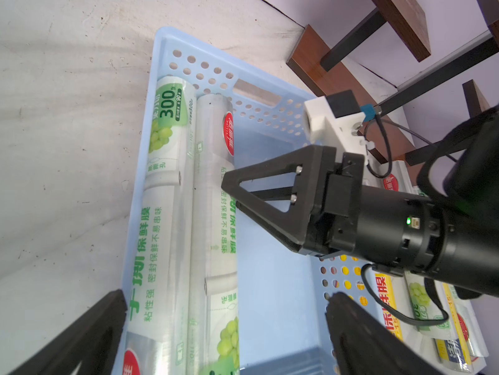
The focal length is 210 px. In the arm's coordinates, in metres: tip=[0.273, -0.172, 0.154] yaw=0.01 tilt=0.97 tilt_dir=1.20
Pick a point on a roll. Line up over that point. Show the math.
Roll: at (158, 305)
Spot straight below the gripper: (177, 294)
Error right in the image ~ -0.014 m
Error up in the image ~ -0.007 m
Image right, in the arm's axes = (cos(yaw), sin(yaw)) = (cos(0.01), sin(0.01)) = (1.000, 0.010)
Image up, in the arm's axes = (-sin(yaw), cos(yaw)) = (-0.010, 1.000)
Move = error right * image right + error up * image up = -0.014 * (1.000, 0.010) + (-0.007) * (-0.010, 1.000) = (-0.014, -0.007) m
Goal = tip + move = (0.273, -0.172) + (-0.014, -0.007) = (0.259, -0.179) m
Distance to move = sqrt((-0.014)**2 + (-0.007)**2) = 0.016 m
Lined up before the move (within 0.02 m)? 0.016 < 0.02, so yes
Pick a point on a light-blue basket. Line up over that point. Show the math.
Light-blue basket: at (283, 282)
Spot straight below the gripper: (177, 294)
Error right in the image ~ 0.150 m
Error up in the image ~ 0.007 m
Image right, in the arm's axes = (cos(yaw), sin(yaw)) = (cos(0.01), sin(0.01)) = (1.000, 0.010)
Image up, in the arm's axes = (-sin(yaw), cos(yaw)) = (-0.010, 1.000)
Move = error right * image right + error up * image up = 0.150 * (1.000, 0.010) + 0.007 * (-0.010, 1.000) = (0.150, 0.009) m
Goal = tip + move = (0.273, -0.172) + (0.150, 0.009) = (0.423, -0.163) m
Distance to move = sqrt(0.150**2 + 0.009**2) = 0.150 m
Lined up before the move (within 0.02 m)? 0.150 >= 0.02, so no
